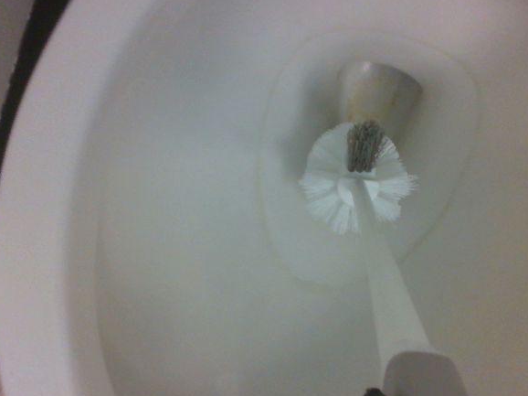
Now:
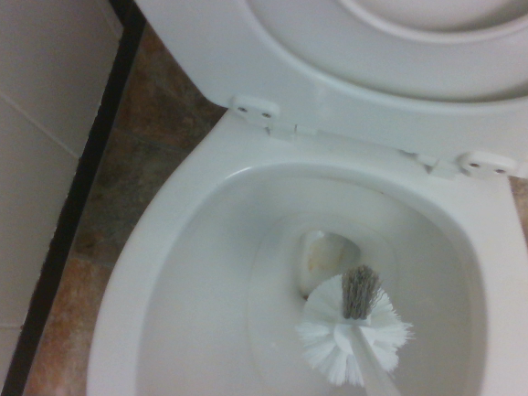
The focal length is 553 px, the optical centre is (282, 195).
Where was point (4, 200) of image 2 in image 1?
out of view
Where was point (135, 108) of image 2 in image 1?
out of view
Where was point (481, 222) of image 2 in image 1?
out of view
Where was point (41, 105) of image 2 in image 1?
out of view
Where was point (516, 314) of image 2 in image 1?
out of view
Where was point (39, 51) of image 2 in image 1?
out of view
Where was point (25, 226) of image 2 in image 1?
out of view
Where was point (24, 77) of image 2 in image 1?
out of view
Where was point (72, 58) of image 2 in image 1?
out of view
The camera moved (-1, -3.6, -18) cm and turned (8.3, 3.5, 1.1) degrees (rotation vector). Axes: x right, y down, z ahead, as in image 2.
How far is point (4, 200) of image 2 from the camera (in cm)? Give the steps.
Same point in image 1: out of view, so can't triangulate
Depth by eye ≈ 65.8 cm
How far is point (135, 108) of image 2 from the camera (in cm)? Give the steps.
Same point in image 1: out of view, so can't triangulate
Depth by eye ≈ 84.4 cm
